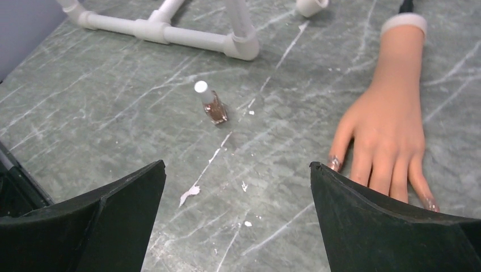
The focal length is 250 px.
| the white cap at [201, 87] depth value | 282 millimetres |
| the bottle depth value | 312 millimetres |
| the white cap at [201, 87] horizontal side vs hand | left |
| the bottle left/right from fingers | 33 millimetres left |
